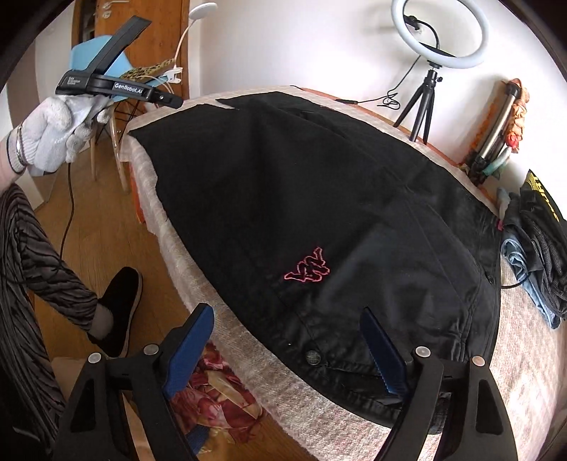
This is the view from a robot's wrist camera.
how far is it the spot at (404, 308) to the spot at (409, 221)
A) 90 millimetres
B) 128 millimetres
A)
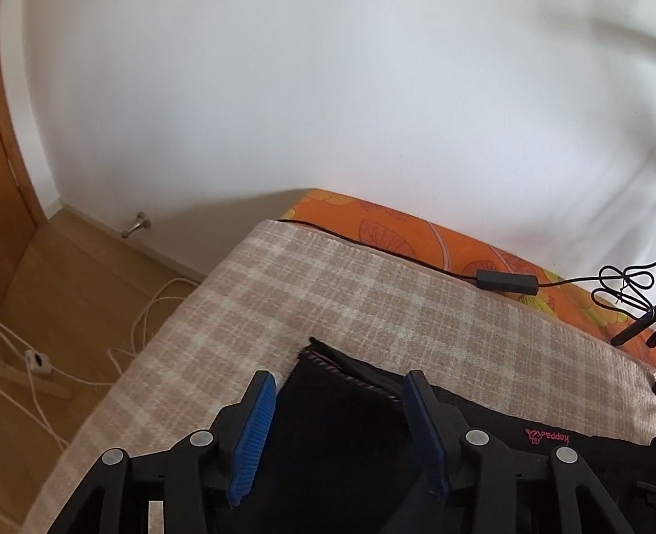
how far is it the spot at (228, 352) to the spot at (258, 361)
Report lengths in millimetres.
25 millimetres
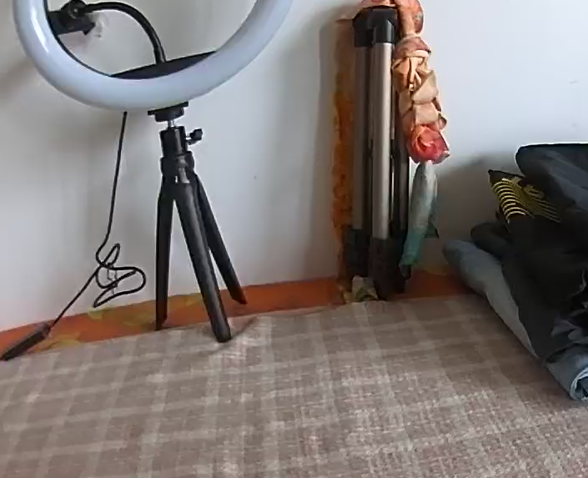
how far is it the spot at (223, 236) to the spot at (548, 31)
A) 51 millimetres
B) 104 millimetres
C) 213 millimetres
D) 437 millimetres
D)
